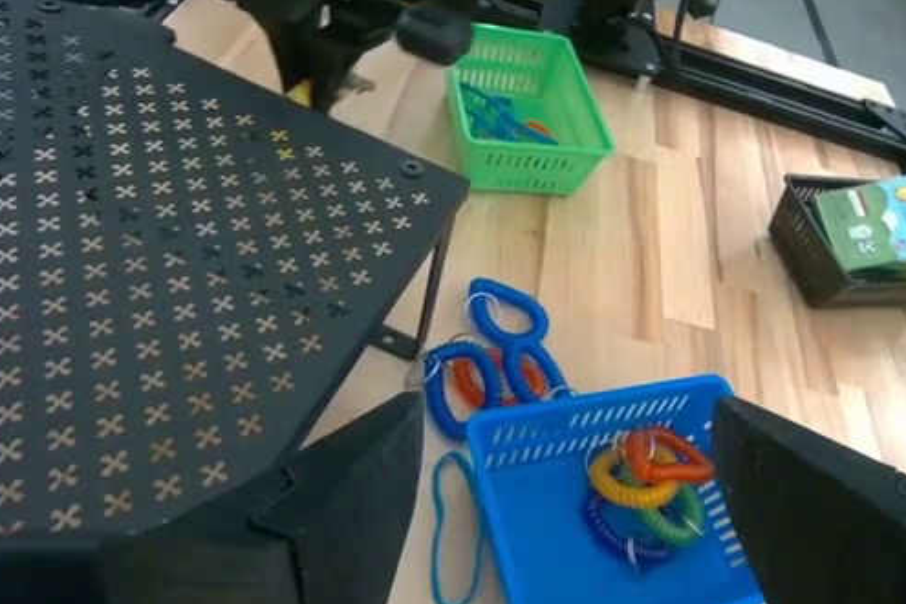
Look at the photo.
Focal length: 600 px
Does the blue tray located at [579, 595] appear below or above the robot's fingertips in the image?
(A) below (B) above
(A)

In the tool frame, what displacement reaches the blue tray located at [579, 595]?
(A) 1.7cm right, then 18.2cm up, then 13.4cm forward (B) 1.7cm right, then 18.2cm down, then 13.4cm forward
(B)

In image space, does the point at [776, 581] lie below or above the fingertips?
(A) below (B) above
(A)

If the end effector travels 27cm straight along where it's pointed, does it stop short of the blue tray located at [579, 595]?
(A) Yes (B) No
(B)

